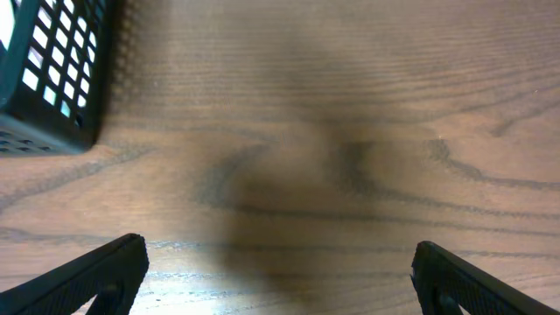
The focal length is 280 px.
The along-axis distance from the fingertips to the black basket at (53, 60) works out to 87 millimetres.
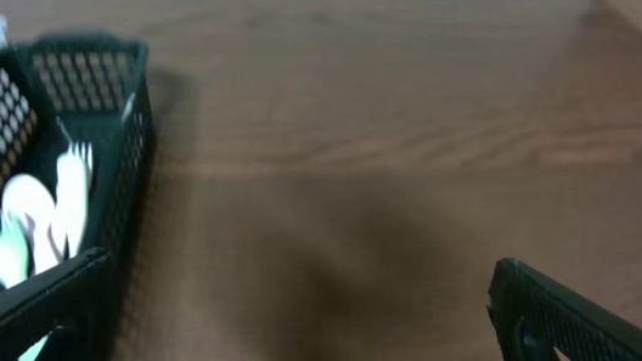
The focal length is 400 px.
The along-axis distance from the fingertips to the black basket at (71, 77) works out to 274 millimetres.
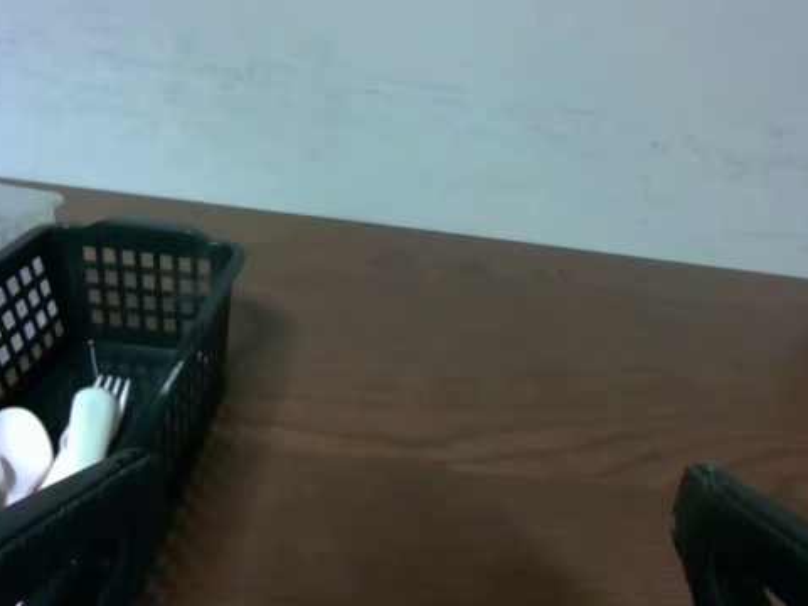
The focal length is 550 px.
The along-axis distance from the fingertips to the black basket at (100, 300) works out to 251 millimetres.
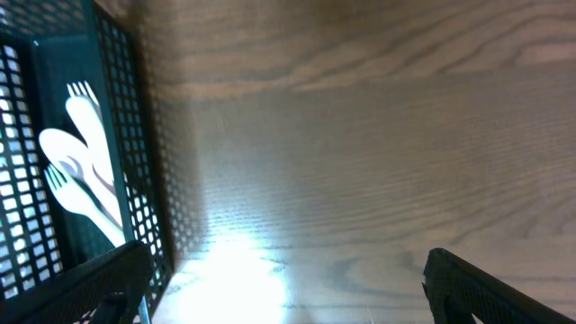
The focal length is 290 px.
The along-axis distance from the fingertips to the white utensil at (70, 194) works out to 160 millimetres.
